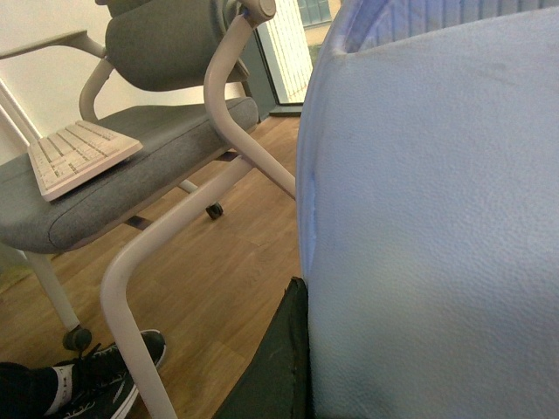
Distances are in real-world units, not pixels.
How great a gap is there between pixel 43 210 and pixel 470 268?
0.485 metres

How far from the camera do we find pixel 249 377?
6.3 cm

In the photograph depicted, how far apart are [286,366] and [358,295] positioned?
0.063 ft

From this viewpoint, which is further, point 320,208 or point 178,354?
point 178,354

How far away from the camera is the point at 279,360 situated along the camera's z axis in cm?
6.6

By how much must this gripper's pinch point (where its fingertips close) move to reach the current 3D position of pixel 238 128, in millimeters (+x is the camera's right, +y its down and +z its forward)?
(-68, -148, 411)

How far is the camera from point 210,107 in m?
0.489

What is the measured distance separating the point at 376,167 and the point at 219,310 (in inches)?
31.06

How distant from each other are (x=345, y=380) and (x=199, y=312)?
0.810 metres

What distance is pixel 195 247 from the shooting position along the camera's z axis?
1.077 meters

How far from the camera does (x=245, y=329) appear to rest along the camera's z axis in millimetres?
735

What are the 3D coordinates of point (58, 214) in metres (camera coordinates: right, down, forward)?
(-0.263, 0.000, 0.413)

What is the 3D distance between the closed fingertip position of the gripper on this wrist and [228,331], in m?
0.694

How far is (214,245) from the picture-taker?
1.054 metres

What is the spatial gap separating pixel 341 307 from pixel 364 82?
0.048 metres

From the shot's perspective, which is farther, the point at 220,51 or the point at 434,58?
the point at 220,51

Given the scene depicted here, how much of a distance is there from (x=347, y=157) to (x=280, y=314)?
0.120 ft

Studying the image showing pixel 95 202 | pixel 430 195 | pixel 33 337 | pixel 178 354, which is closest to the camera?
pixel 430 195

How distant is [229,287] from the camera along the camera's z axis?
2.835 feet

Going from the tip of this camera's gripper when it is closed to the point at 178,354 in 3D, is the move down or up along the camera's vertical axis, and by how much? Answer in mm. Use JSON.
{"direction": "down", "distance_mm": 275}

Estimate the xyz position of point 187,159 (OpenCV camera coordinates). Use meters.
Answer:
(-0.134, -0.081, 0.510)

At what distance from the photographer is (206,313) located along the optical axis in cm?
81.0

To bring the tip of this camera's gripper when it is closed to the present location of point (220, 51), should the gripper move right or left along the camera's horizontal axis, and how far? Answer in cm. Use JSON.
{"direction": "left", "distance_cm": 8.9}

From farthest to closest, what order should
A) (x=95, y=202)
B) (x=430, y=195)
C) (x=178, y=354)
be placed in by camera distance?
(x=178, y=354) > (x=95, y=202) > (x=430, y=195)

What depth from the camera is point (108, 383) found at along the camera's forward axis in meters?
0.673

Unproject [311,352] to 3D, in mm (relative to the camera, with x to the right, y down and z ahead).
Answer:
(6, 27, 69)

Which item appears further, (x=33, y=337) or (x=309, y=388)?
(x=33, y=337)
